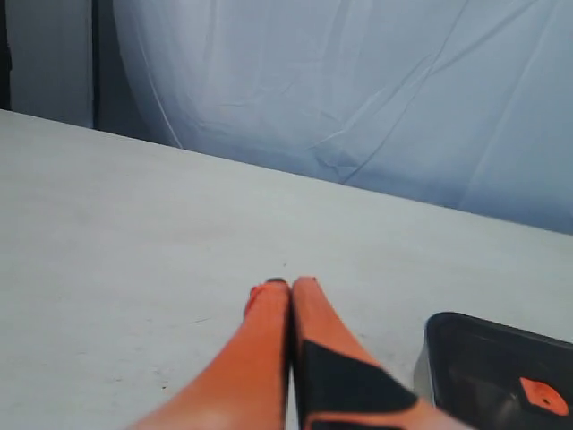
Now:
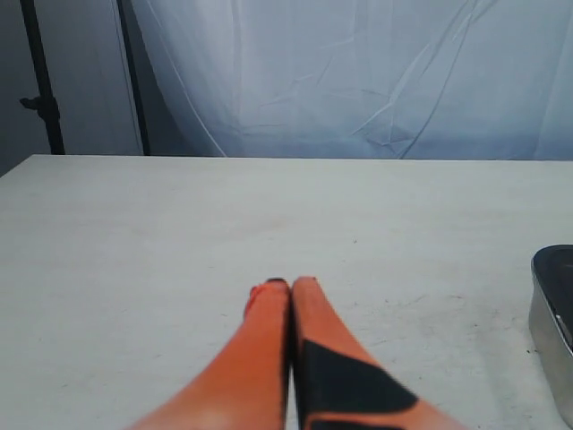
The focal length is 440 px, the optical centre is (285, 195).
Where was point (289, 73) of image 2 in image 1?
[256, 81]
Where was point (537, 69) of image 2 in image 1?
[477, 130]
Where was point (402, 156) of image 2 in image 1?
[344, 181]
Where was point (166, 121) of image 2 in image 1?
[122, 86]
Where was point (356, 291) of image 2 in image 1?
hidden
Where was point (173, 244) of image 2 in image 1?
[110, 236]
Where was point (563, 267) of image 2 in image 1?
[450, 333]
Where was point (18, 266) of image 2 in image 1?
out of view
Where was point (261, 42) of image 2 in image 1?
[235, 45]
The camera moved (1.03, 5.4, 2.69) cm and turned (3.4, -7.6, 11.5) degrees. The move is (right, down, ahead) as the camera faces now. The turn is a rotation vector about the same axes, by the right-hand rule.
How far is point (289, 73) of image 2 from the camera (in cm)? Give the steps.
In image 1: (256, 81)
Lens distortion: small
With the camera's turn undone = (256, 81) rotated by (-3.4, 7.6, -11.5) degrees = (295, 111)
Shift in y = 111 - 73 = 38 px
Pixels from centre = 111 - 195 = -84 px
Depth = (focal length * move down - pixels from centre * move ahead) / shift = (440 * 5.4 - (-84) * 2.69) / 38 = (2376 - (-225.96)) / 38 = 2601.96 / 38 = 68.5 cm
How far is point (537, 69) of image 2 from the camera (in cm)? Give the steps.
In image 1: (477, 130)
Lens distortion: small
With the camera's turn undone = (477, 130) rotated by (-3.4, 7.6, -11.5) degrees = (533, 108)
Shift in y = 108 - 69 = 39 px
Pixels from centre = 108 - 195 = -87 px
Depth = (focal length * move down - pixels from centre * move ahead) / shift = (440 * 5.4 - (-87) * 2.69) / 39 = (2376 - (-234.03)) / 39 = 2610.03 / 39 = 66.9 cm
